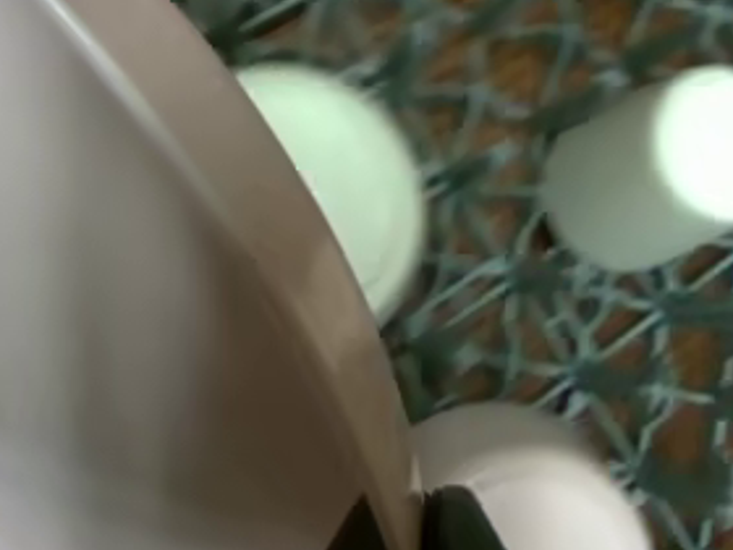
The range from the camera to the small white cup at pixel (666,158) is 28.6 cm.
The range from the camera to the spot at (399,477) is 8.2 cm.
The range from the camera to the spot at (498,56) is 39.0 cm.
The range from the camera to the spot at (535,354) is 38.3 cm.
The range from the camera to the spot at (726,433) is 39.7 cm.
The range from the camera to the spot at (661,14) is 39.9 cm.
